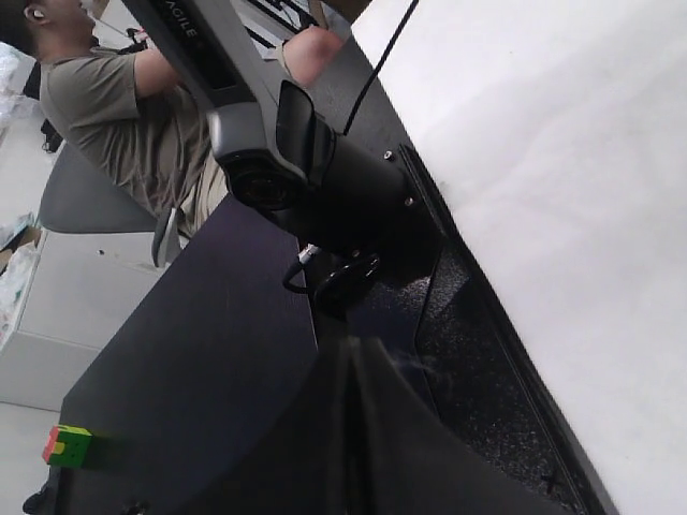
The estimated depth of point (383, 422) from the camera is 8 cm.
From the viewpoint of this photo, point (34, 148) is 233 cm away.
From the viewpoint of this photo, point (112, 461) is 78 cm away.
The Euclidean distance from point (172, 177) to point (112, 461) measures 70 cm.
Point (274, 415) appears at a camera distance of 51 cm.
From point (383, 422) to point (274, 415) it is 46 cm.
